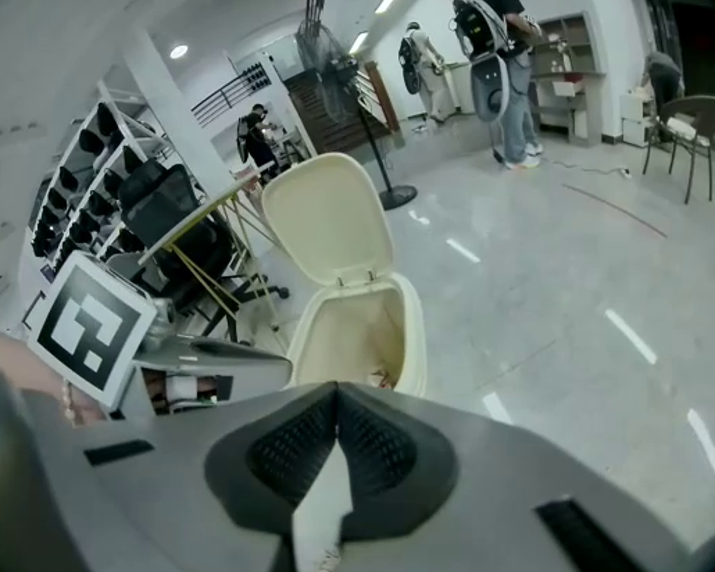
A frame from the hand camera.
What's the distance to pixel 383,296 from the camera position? 0.397 m.
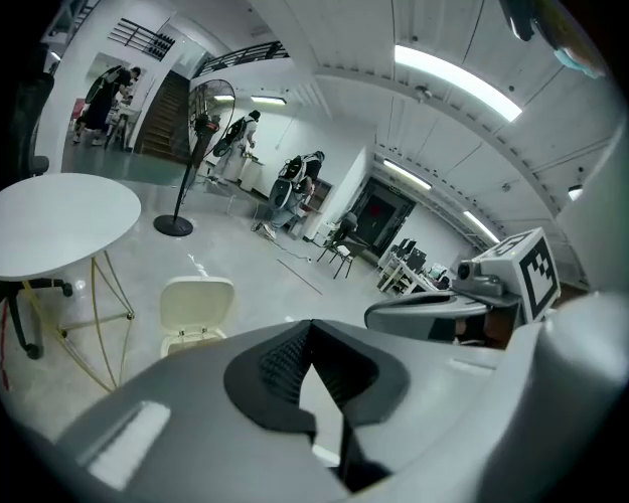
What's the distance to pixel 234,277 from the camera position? 1.206 m.
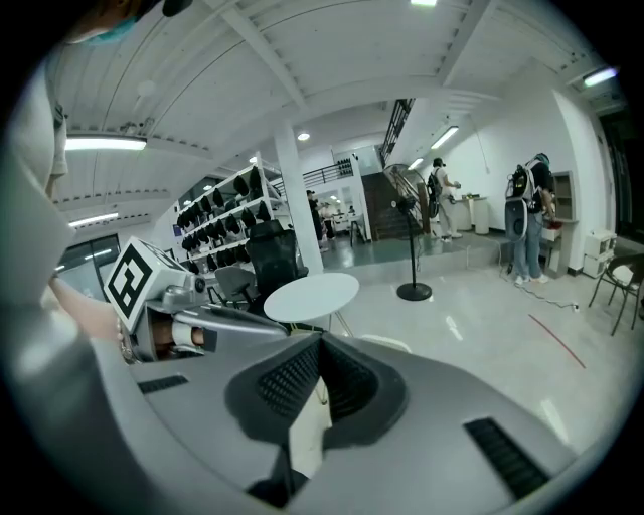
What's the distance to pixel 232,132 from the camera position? 1.761 m.
